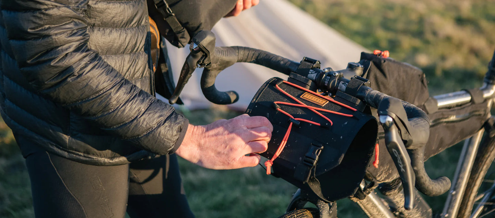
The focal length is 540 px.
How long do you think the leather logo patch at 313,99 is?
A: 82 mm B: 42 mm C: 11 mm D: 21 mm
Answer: B
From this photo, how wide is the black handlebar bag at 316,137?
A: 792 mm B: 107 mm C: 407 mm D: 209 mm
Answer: D
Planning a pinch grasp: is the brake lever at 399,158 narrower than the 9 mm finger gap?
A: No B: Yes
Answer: A
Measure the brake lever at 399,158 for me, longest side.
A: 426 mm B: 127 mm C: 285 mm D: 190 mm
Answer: B
